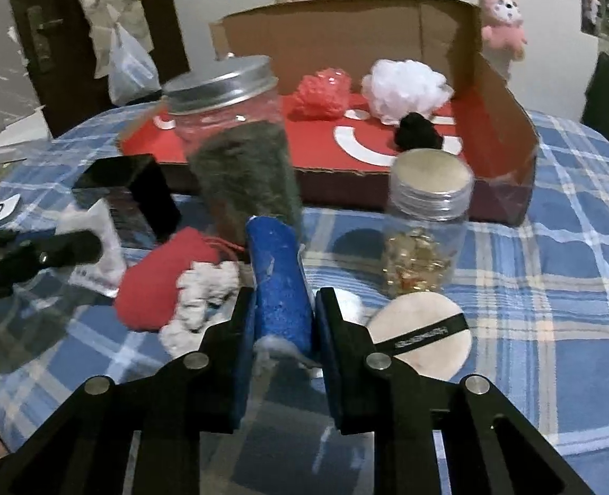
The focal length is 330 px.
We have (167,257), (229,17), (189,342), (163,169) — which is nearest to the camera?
(189,342)

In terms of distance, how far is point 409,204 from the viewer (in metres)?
0.137

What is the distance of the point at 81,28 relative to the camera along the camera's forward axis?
2.593ft

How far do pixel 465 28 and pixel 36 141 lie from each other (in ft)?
3.783

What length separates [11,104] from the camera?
63.0 centimetres

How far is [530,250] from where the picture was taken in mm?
187

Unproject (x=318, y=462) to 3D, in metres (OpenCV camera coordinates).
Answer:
(0.008, 0.097, 0.124)

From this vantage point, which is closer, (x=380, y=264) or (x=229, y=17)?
(x=380, y=264)

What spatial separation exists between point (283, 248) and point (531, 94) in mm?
1290

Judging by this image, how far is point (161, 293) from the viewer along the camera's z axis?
17.5 centimetres

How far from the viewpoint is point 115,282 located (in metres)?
0.181

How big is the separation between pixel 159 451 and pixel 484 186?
21.3 centimetres

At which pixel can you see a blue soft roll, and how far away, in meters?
(279, 285), 0.118 meters

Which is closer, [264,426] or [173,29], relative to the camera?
[264,426]

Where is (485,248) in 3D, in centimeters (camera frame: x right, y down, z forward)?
(12.2, 0.4, 19.7)

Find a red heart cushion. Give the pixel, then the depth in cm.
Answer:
(160, 285), 17.6 cm

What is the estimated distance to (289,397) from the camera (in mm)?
149

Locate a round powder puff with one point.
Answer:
[425, 338]

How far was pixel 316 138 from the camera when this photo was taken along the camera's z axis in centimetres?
32.5
